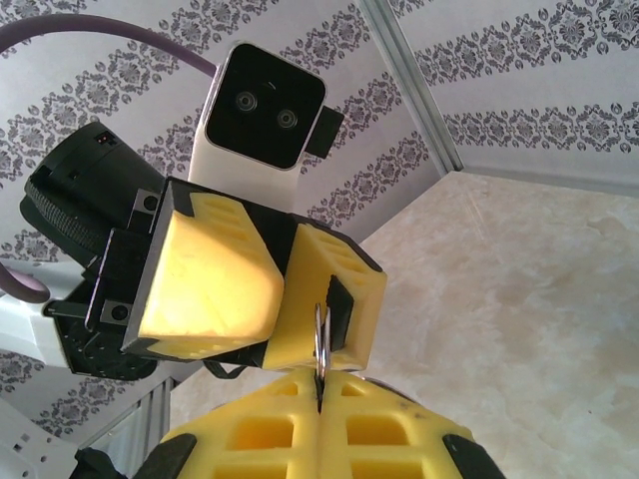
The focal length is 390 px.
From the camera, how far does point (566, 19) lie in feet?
1.503

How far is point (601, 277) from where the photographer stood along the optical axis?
418 mm

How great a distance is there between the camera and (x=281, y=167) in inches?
6.97

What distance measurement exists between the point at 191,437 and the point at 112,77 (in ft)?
2.292

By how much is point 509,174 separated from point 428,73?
240 mm

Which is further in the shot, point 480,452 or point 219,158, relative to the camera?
point 219,158

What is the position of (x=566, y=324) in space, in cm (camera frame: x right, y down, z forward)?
(25.2, 8.3, 39.8)

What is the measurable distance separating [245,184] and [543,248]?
0.455 meters

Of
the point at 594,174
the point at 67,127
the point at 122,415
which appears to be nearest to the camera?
the point at 594,174

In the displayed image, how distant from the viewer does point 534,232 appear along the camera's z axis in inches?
20.95

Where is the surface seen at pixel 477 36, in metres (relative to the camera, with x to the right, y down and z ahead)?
(0.237, -0.311, 0.583)

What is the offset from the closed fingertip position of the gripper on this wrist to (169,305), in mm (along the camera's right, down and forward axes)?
(-38, -20, 5)

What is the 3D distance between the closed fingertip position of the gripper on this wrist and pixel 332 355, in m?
0.014

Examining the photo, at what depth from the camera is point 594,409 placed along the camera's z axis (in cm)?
32.5

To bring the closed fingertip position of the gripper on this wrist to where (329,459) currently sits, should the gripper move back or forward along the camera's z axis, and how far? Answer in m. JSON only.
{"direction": "back", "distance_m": 0.036}

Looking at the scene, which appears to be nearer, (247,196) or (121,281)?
(121,281)

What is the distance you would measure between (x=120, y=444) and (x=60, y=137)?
0.527 m

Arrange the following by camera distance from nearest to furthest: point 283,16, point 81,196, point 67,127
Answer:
point 81,196
point 67,127
point 283,16

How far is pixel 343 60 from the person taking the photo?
2.393 ft

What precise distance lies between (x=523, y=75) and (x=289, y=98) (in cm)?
52.9

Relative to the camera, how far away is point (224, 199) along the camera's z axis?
145mm

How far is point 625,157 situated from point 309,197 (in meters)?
0.500

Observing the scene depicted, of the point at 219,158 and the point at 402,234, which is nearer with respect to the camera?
the point at 219,158

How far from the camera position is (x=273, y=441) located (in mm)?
73

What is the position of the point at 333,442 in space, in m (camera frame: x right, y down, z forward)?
(0.002, 0.031, 0.062)

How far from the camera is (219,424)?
0.067 metres

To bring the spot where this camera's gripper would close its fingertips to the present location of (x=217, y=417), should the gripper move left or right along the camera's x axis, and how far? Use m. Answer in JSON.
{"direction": "left", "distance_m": 0.019}
